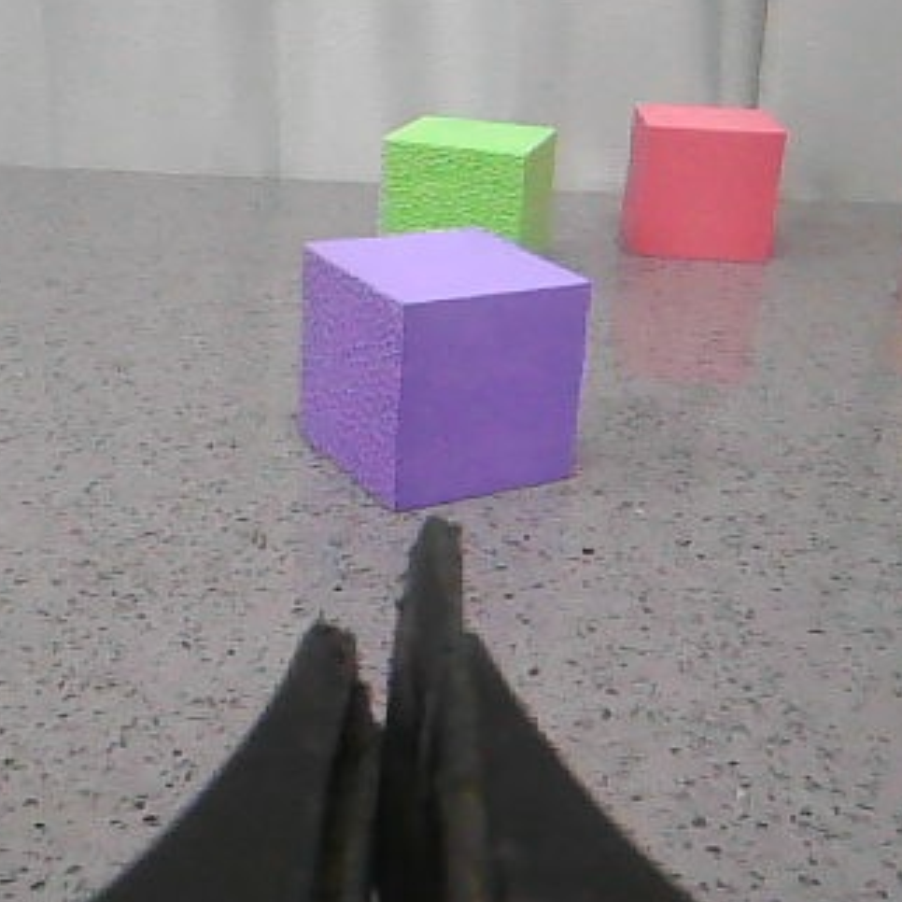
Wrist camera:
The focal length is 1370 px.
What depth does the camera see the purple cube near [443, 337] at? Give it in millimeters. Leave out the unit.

356

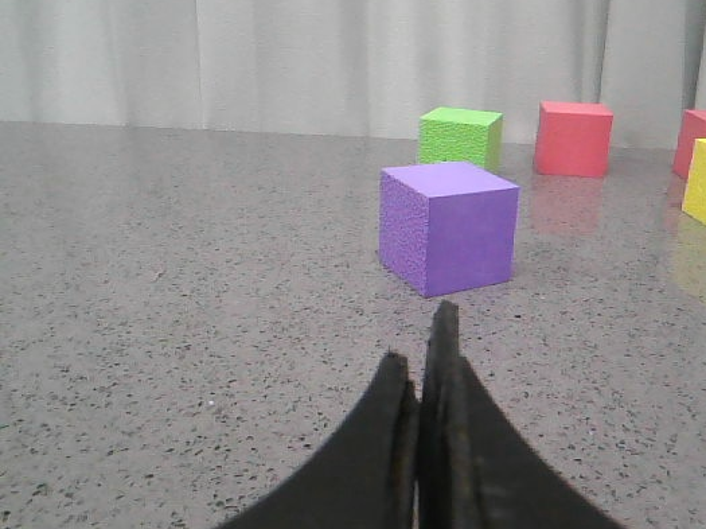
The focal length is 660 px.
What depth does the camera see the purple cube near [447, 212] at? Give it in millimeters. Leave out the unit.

355

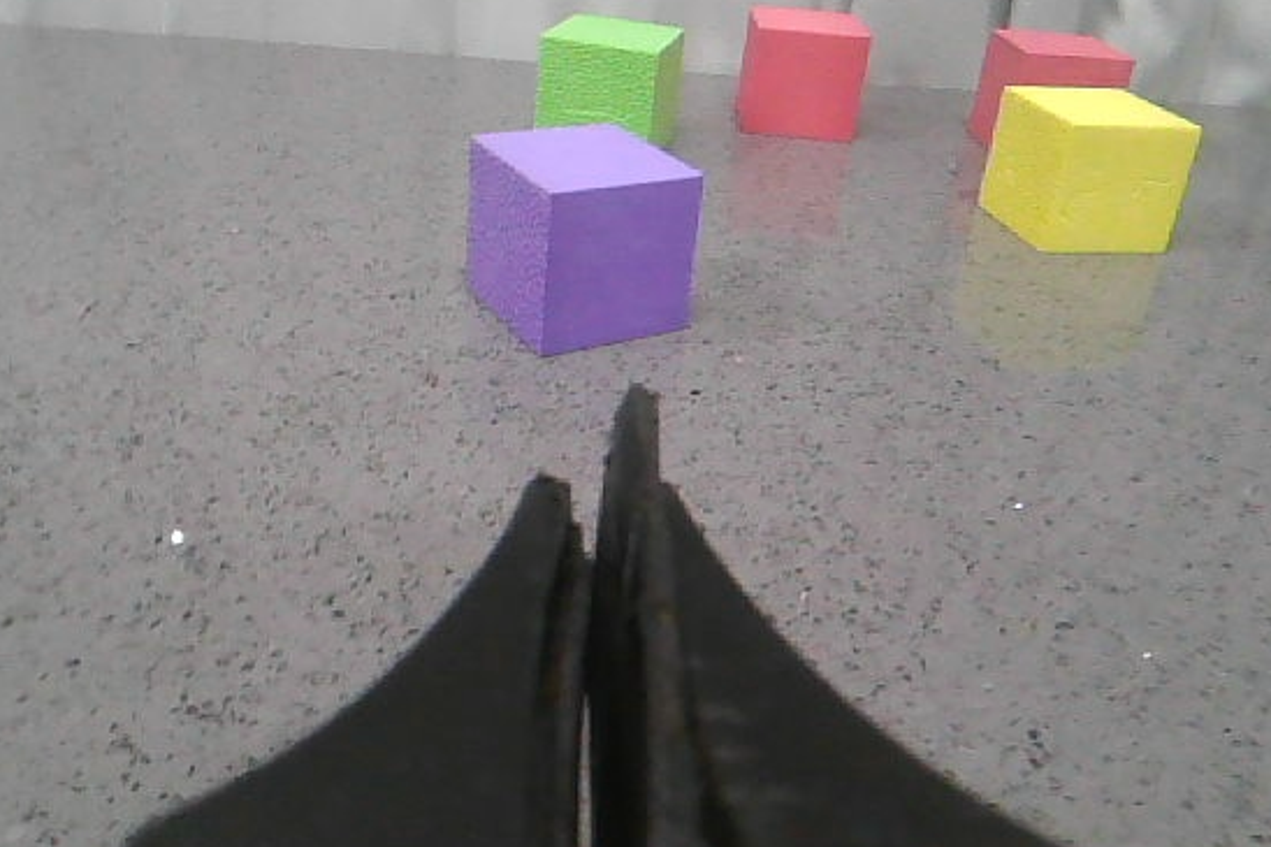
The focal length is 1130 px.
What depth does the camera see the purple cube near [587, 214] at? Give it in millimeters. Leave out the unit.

364

